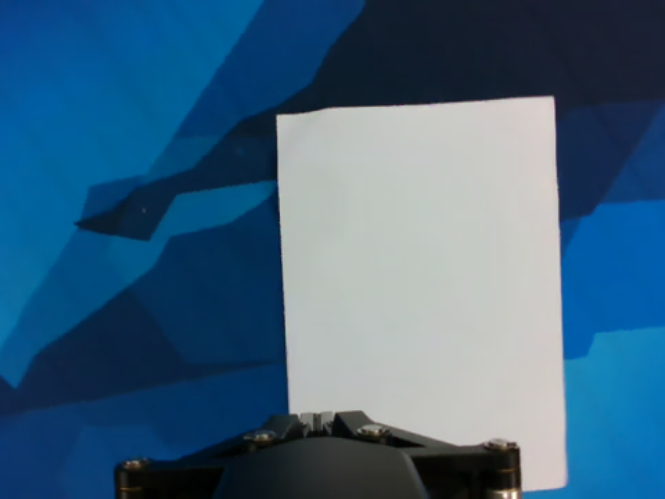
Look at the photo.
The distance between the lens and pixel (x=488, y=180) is 47.4 centimetres.
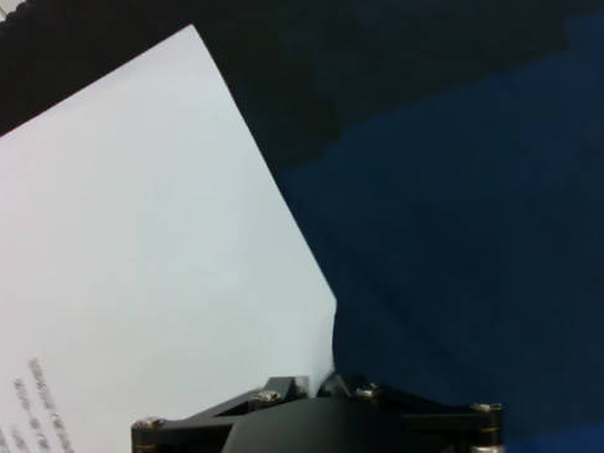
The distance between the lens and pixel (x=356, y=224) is 29.0 centimetres.
